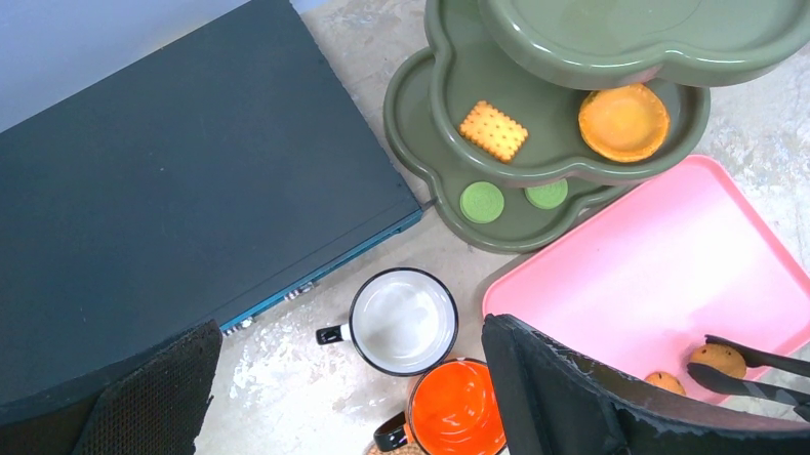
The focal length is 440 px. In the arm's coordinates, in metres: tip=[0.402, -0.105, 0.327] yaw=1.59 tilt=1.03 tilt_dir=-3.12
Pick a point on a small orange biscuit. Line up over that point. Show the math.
Small orange biscuit: pixel (494, 132)
Spot straight below the gripper: (375, 333)
Offset right in the picture: about 0.092 m
Offset up in the picture: about 0.148 m
Picture right, in the arm's axes = (cos(yaw), sin(yaw)) = (cos(1.59), sin(1.59)) = (-0.019, 1.000)
Picture up, in the arm's axes = (-sin(yaw), cos(yaw)) = (-1.000, -0.019)
Move = offset right * picture right + offset up * picture up = 0.092 * (-0.019, 1.000) + 0.148 * (-1.000, -0.019) = (-0.150, 0.089) m
Goal = tip + move = (0.402, -0.105) + (-0.150, 0.089) = (0.252, -0.016) m
Distance to move = sqrt((-0.150)^2 + 0.089^2) = 0.174 m
Already lined up (within 0.02 m)? 0.174 >= 0.02, so no
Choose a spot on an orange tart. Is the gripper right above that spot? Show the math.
Orange tart: pixel (623, 120)
Spot straight below the gripper: (375, 333)
Offset right in the picture: about 0.183 m
Offset up in the picture: about 0.152 m
Picture right, in the arm's axes = (cos(yaw), sin(yaw)) = (cos(1.59), sin(1.59)) = (-0.019, 1.000)
Picture up, in the arm's axes = (-sin(yaw), cos(yaw)) = (-1.000, -0.019)
Move = offset right * picture right + offset up * picture up = 0.183 * (-0.019, 1.000) + 0.152 * (-1.000, -0.019) = (-0.155, 0.180) m
Goal = tip + move = (0.402, -0.105) + (-0.155, 0.180) = (0.247, 0.075) m
Distance to move = sqrt((-0.155)^2 + 0.180^2) = 0.238 m
Lined up (within 0.02 m)? 0.238 >= 0.02, so no
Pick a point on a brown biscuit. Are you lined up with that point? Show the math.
Brown biscuit: pixel (718, 356)
Spot straight below the gripper: (375, 333)
Offset right in the picture: about 0.337 m
Offset up in the picture: about -0.022 m
Picture right, in the arm's axes = (cos(yaw), sin(yaw)) = (cos(1.59), sin(1.59)) = (-0.019, 1.000)
Picture up, in the arm's axes = (-sin(yaw), cos(yaw)) = (-1.000, -0.019)
Move = offset right * picture right + offset up * picture up = 0.337 * (-0.019, 1.000) + (-0.022) * (-1.000, -0.019) = (0.016, 0.337) m
Goal = tip + move = (0.402, -0.105) + (0.016, 0.337) = (0.418, 0.232) m
Distance to move = sqrt(0.016^2 + 0.337^2) = 0.337 m
Lined up (within 0.02 m)? 0.337 >= 0.02, so no
